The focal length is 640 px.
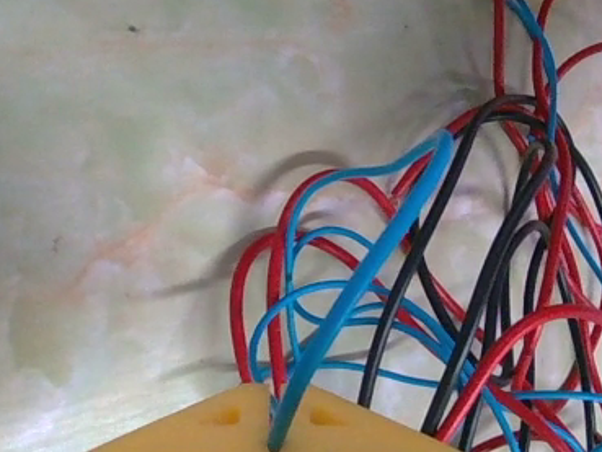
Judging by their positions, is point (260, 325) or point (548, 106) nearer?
point (260, 325)

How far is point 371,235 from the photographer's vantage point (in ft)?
0.613

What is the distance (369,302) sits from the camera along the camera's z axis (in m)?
0.184

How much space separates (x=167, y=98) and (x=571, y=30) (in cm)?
17.9

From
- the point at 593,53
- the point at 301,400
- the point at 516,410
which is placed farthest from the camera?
the point at 593,53

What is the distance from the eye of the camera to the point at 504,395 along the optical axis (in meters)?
0.197

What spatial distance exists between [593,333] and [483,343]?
0.238 ft

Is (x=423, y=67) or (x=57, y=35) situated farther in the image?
(x=423, y=67)

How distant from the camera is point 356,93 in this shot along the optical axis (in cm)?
18.6

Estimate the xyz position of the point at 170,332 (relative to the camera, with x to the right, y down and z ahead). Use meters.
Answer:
(-0.031, 0.025, 0.150)

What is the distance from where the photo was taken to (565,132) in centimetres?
23.0

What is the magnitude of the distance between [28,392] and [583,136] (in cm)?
21.8

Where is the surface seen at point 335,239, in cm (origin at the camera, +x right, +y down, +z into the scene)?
(0.9, 0.3, 17.9)

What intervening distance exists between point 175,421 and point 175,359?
0.075 m

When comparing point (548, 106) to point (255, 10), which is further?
point (548, 106)

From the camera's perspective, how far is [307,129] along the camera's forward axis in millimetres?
175

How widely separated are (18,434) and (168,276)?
0.148ft

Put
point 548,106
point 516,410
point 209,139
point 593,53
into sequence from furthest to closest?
1. point 593,53
2. point 548,106
3. point 516,410
4. point 209,139

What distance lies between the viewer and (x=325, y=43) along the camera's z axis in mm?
180

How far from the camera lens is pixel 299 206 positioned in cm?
16.4

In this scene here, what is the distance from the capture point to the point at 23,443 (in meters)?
0.130

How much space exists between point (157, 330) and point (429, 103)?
112 millimetres

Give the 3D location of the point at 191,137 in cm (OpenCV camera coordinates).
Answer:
(-2.7, -2.2, 15.4)
